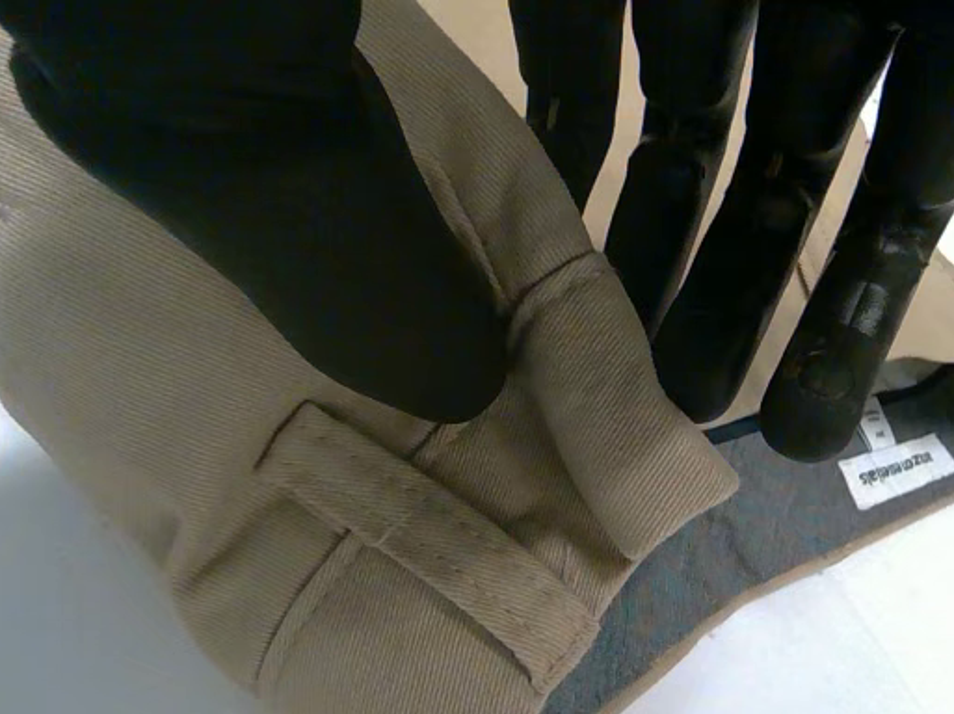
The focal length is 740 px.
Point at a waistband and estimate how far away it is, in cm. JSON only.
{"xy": [441, 538], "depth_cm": 11.1}
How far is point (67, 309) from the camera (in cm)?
9.7
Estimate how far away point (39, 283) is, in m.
0.096
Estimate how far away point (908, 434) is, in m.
0.270
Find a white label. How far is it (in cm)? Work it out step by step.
Location: (902, 471)
Edge pixels: (891, 447), (910, 492)
Span in pixels = √((910 - 891)² + (492 - 447)²) = 49 px
Real span ≈ 1.7 cm
Depth = focal length × real span / span in pixels = 740 × 1.7 / 49 = 25.7 cm
